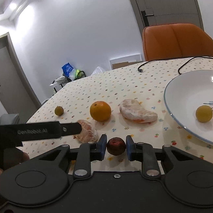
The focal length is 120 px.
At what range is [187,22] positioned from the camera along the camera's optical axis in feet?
3.291

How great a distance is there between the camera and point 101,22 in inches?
54.50

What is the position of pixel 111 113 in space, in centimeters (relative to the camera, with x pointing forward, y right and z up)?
(25.1, 1.0, -1.5)

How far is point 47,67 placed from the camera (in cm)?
210.3

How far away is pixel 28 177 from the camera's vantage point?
0.150 feet

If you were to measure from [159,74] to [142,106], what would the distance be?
164 millimetres

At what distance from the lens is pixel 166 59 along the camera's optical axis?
420 mm

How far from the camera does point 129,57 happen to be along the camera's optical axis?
1552 mm

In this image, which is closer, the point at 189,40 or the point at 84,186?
the point at 84,186

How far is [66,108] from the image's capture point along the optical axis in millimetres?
351

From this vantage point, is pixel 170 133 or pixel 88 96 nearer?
pixel 170 133

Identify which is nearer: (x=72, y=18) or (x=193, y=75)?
(x=193, y=75)

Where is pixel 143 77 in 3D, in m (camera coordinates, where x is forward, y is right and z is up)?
(0.347, 0.108, 0.087)

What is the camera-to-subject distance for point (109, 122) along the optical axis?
232 millimetres

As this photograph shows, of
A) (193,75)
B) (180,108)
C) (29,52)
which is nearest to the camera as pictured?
(180,108)

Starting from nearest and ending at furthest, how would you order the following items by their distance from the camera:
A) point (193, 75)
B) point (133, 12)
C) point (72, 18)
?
1. point (193, 75)
2. point (133, 12)
3. point (72, 18)

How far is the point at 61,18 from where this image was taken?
1.455 meters

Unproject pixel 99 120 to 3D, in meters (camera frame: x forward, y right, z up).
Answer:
(0.234, -0.012, -0.027)

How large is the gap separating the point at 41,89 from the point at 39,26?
4.599 ft

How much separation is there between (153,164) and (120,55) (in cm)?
171.3

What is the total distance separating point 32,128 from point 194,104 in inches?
9.70

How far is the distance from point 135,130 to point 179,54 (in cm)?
55.4

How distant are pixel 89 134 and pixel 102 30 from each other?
1658mm
